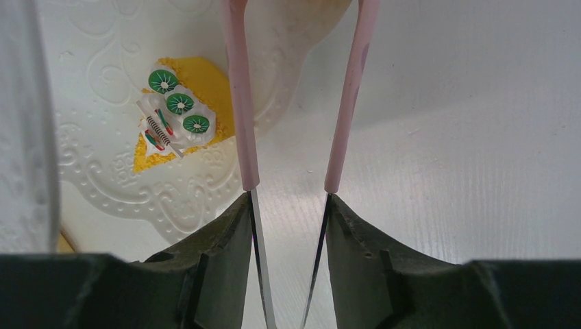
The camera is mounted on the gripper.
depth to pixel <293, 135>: 177 millimetres
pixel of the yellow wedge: <179, 113>
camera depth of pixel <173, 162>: 196 millimetres
